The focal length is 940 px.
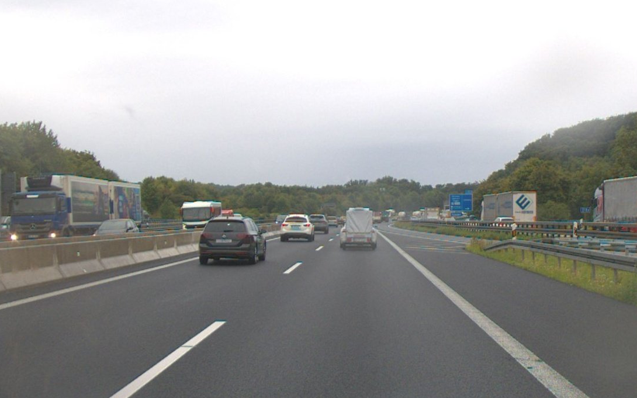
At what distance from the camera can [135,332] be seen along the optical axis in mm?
12310

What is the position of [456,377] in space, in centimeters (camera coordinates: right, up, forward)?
(135, -166, 912)

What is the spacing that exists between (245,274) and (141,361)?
48.5 ft

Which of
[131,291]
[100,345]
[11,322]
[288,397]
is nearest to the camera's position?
[288,397]

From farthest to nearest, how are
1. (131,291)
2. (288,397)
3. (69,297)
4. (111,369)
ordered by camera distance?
(131,291) > (69,297) > (111,369) > (288,397)

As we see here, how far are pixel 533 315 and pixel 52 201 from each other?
41755mm

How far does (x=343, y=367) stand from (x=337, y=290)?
9.90 m

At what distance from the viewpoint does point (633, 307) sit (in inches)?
636

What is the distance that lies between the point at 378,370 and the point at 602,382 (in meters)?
2.21

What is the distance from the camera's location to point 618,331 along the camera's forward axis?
12.7 metres

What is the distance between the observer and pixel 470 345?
446 inches

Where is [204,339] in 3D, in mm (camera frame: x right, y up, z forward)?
(-1424, -1680, 11929)

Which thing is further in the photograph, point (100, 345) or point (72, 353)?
point (100, 345)

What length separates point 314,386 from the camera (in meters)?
8.76

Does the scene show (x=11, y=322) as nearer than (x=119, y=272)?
Yes

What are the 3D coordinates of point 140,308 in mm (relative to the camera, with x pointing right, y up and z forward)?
(-2944, -1733, 15850)

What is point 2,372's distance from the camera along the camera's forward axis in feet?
31.2

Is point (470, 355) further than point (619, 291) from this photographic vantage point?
No

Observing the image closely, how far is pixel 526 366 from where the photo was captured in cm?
966

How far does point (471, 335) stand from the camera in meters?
12.4

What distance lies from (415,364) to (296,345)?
191cm

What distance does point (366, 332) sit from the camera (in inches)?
502

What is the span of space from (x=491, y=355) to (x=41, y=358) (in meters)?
4.88
